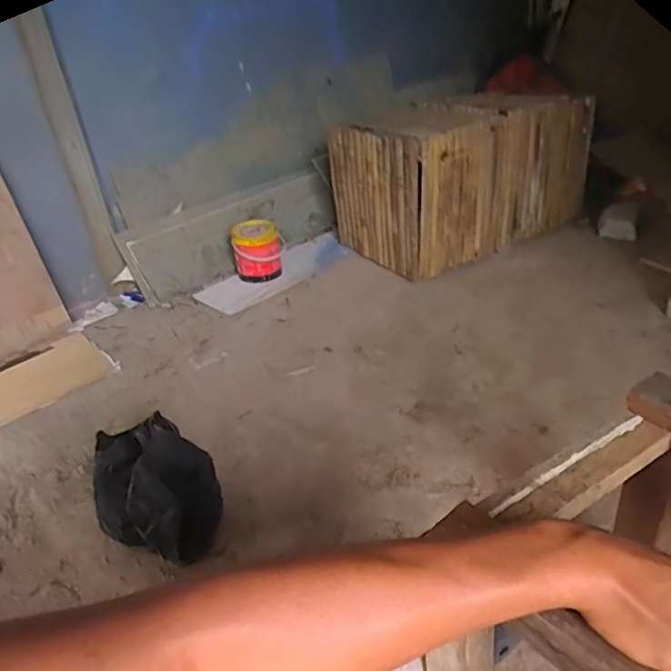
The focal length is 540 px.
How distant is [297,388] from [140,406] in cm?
38.5

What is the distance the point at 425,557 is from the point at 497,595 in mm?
47

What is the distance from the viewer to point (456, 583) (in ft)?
1.036

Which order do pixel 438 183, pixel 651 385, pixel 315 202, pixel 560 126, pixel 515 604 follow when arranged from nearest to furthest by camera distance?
1. pixel 515 604
2. pixel 651 385
3. pixel 438 183
4. pixel 560 126
5. pixel 315 202

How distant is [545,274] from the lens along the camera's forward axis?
1.665 meters

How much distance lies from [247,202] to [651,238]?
1.382 m

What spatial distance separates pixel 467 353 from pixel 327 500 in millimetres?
532

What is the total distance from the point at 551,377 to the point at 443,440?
0.327 meters

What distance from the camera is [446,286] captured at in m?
1.620

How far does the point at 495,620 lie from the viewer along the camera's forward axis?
320 mm

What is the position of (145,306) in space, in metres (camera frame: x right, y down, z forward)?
(-0.587, -0.089, 1.662)

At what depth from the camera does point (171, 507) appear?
754 millimetres

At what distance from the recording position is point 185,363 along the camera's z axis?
1.407 metres

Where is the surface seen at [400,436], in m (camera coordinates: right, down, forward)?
(0.133, 0.208, 1.101)

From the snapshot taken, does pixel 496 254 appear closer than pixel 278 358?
No

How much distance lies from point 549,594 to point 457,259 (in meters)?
1.478

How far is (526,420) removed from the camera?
1103mm

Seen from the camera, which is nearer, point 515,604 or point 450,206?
point 515,604

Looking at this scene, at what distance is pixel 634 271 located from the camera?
64.34 inches

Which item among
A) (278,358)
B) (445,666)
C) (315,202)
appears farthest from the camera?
(315,202)

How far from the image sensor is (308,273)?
5.929ft

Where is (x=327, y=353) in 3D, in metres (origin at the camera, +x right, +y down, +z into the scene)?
(-0.020, 0.046, 1.393)

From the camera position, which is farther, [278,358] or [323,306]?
[323,306]
